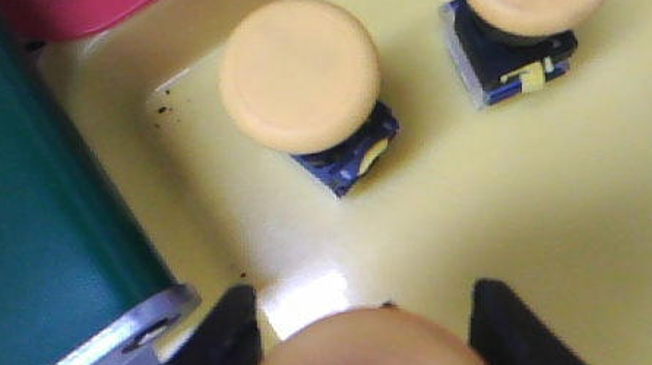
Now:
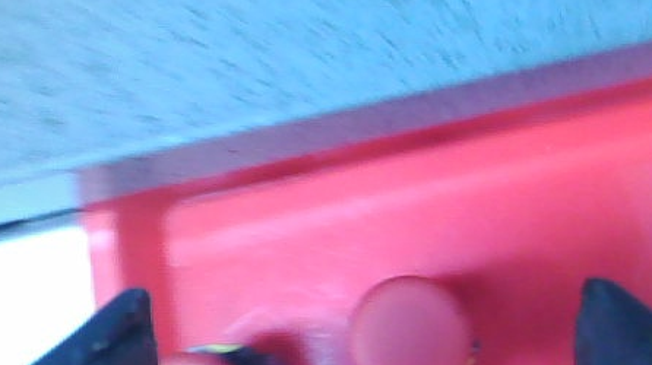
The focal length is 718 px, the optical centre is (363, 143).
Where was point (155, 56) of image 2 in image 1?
out of view
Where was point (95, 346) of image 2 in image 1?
on the gripper
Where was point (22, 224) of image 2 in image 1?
out of view
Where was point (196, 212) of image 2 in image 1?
out of view
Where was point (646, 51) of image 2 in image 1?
out of view
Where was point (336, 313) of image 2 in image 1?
out of view
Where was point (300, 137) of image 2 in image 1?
out of view
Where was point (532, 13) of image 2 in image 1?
out of view
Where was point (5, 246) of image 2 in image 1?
out of view
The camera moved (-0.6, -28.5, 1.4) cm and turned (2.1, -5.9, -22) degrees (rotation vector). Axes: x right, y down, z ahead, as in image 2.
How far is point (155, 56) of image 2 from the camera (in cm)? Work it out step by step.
In image 1: out of view, so can't triangulate
Depth ≈ 23.2 cm
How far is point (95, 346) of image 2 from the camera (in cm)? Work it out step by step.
In image 1: it moves with the camera, so can't triangulate
Depth ≈ 9.2 cm
